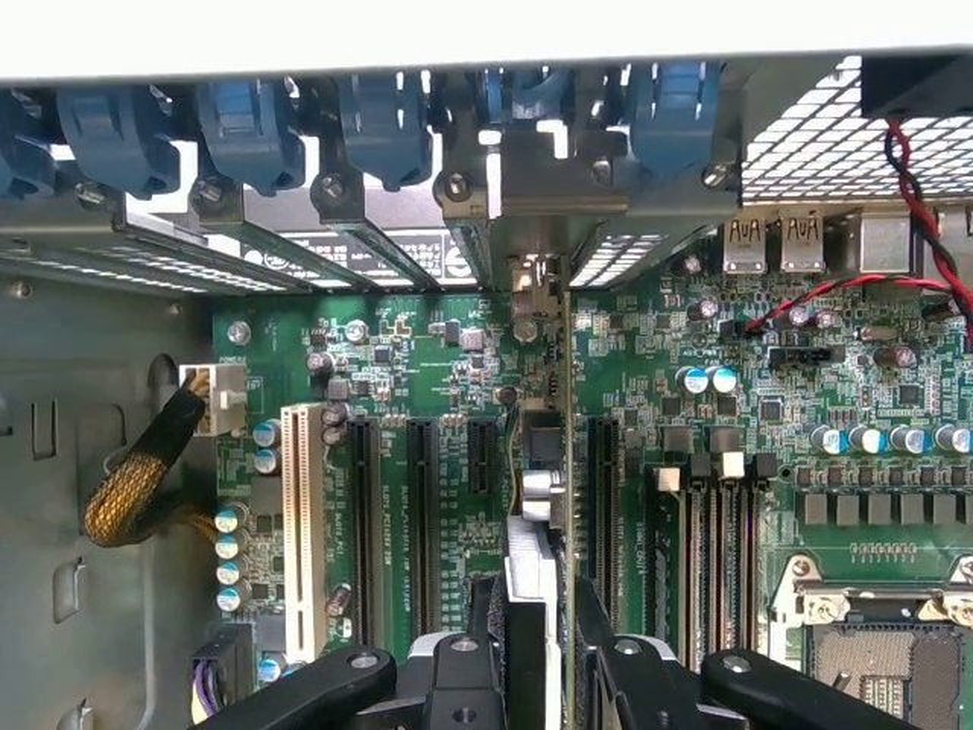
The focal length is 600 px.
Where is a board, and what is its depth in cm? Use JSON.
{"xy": [669, 350], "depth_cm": 20.4}
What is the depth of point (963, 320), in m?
0.199
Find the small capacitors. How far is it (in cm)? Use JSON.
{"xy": [695, 382], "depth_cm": 19.6}
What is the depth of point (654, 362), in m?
0.204
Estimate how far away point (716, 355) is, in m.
0.203
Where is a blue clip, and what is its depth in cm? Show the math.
Position in the image: (382, 128)
Edges: (342, 136), (424, 125)
Size in the image = √((424 − 342)² + (136 − 125)²) = 83 px
Actual size ≈ 1.2 cm
Depth = focal length × actual size / size in the image = 600 × 1.2 / 83 = 8.7 cm
